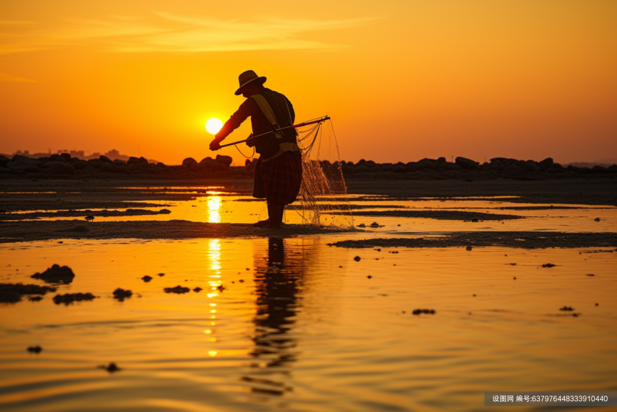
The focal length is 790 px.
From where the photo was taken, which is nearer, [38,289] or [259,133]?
[38,289]

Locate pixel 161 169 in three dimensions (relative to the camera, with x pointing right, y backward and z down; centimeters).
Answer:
(-1452, -7769, -358)

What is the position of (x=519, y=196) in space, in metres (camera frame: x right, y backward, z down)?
(8.66, -32.19, -0.37)

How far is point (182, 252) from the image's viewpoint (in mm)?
10438

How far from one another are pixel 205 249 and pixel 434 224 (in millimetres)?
6308

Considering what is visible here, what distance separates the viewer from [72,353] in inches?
183

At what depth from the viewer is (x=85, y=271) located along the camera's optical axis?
27.7ft

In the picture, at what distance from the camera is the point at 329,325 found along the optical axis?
553cm

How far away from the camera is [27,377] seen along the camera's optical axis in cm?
412

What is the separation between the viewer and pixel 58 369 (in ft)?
14.0

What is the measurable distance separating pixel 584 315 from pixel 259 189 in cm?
906

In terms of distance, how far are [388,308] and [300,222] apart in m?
10.3

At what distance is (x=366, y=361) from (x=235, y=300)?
2325 mm

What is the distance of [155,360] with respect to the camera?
14.7 feet

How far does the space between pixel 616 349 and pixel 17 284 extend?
5.07m

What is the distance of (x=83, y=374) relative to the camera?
417cm

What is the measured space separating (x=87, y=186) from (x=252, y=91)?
3169 cm

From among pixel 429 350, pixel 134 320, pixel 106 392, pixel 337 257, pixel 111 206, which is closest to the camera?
pixel 106 392

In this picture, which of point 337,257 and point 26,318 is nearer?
point 26,318

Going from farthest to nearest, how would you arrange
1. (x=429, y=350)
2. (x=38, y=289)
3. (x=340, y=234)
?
(x=340, y=234), (x=38, y=289), (x=429, y=350)

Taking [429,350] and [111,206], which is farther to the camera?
[111,206]

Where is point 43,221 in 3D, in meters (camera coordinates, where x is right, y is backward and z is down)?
(-5.24, -15.52, 0.30)

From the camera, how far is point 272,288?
7.36 meters
